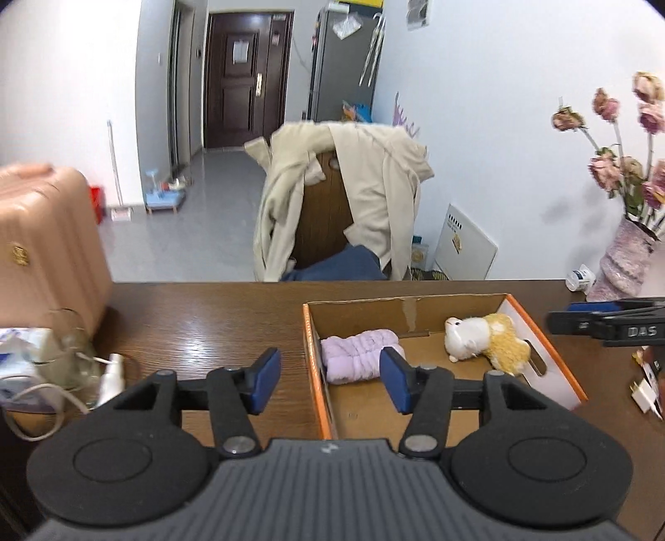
- range to the point at (318, 329): 40.8 cm
- the point at (523, 368) range from camera: 38.9 cm
- further back: the point at (510, 189) or the point at (442, 294): The point at (510, 189)
- viewer distance to the point at (289, 261): 101.6 cm
- estimated depth of the point at (319, 31): 205.3 cm
- distance between the point at (510, 189) and the point at (289, 261): 85.9 cm
